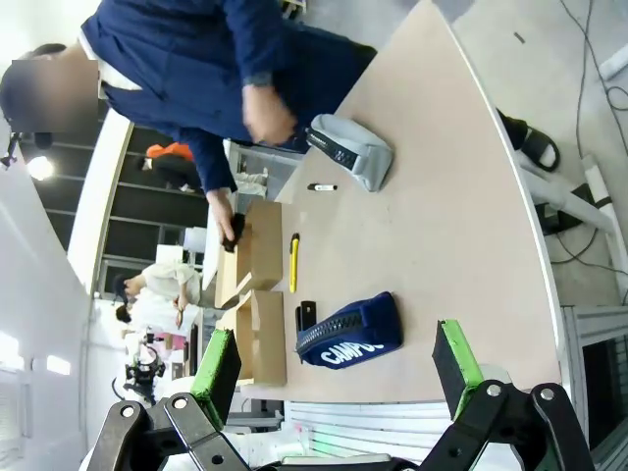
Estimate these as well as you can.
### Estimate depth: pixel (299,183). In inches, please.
Approximately 36.3 inches

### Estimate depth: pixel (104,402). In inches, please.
Approximately 175.7 inches

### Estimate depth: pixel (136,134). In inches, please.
Approximately 235.1 inches

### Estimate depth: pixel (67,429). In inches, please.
Approximately 134.0 inches

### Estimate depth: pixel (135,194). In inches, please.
Approximately 225.8 inches

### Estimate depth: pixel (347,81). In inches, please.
Approximately 32.0 inches

